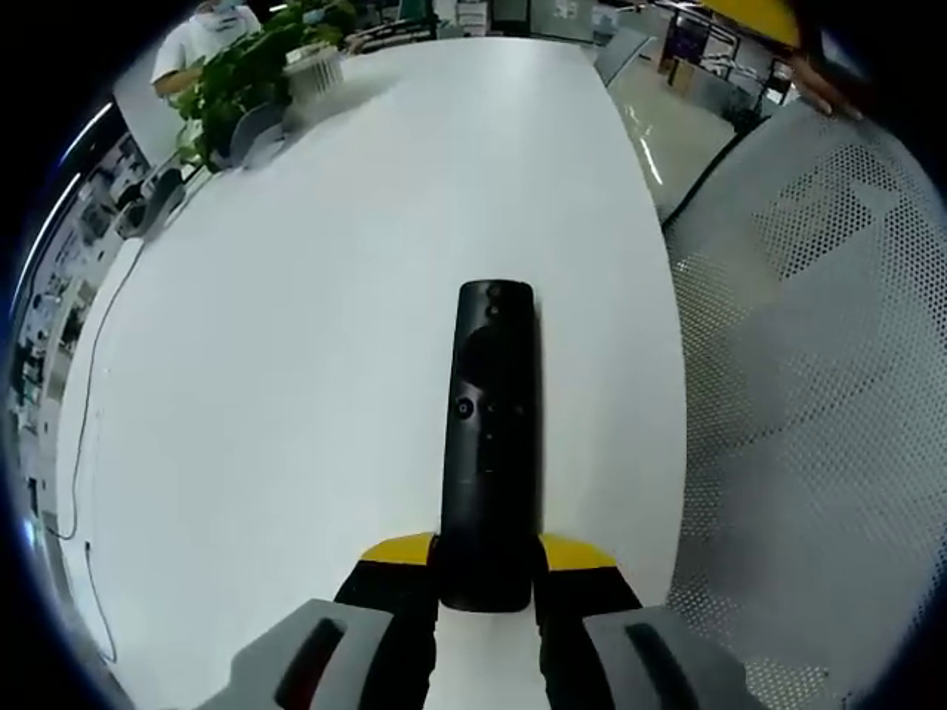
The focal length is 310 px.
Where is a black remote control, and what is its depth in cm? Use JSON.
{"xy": [484, 548], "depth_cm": 10.0}
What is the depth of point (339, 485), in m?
0.131
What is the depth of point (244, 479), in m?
0.130
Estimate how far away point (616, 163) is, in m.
0.215
